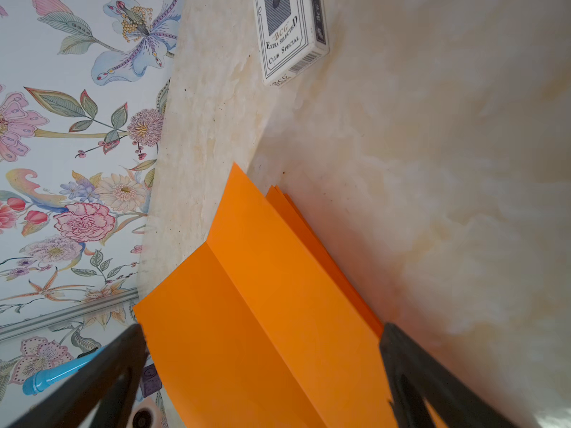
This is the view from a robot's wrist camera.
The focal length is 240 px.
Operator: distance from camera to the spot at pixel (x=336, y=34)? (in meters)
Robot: Roughly 0.19m
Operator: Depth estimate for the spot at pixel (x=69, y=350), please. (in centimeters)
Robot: Roughly 76cm
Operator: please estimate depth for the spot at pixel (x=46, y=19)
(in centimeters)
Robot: Roughly 31cm
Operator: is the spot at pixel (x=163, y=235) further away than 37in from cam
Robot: No
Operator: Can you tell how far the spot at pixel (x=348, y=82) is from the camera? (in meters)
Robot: Roughly 0.19m
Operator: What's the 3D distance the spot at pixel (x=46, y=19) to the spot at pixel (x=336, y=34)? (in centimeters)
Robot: Roughly 43cm
